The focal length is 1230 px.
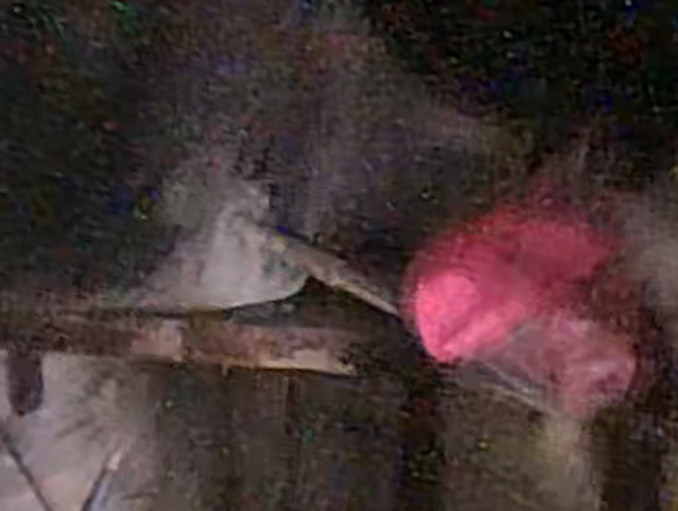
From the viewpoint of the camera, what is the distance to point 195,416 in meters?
1.48

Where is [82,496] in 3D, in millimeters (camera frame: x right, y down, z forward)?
(-404, 380, 1949)

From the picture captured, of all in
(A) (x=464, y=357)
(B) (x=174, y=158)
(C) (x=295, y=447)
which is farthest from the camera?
(C) (x=295, y=447)

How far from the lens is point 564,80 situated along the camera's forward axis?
124.9 cm

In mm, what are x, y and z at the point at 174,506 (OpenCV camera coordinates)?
(-259, 394, 1944)

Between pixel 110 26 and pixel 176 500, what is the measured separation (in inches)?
35.74

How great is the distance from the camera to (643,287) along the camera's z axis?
1257mm

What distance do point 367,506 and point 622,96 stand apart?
0.59 metres

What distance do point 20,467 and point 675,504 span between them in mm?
972

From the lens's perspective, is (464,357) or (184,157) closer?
(464,357)

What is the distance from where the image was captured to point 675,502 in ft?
4.24

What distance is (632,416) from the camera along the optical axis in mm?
1281

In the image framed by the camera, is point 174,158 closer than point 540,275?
No

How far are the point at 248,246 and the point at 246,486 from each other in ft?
1.09

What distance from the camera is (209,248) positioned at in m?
1.41

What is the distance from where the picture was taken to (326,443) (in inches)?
60.39

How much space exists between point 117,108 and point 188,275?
0.20 m

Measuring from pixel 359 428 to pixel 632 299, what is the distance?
413mm

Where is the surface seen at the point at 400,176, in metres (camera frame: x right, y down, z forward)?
(0.072, -0.093, 1.445)

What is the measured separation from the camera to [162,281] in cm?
135.4

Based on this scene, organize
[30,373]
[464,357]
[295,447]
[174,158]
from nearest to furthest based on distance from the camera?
1. [464,357]
2. [174,158]
3. [295,447]
4. [30,373]

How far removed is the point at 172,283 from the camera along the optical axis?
1366 millimetres

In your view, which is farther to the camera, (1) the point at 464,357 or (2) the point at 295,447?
(2) the point at 295,447
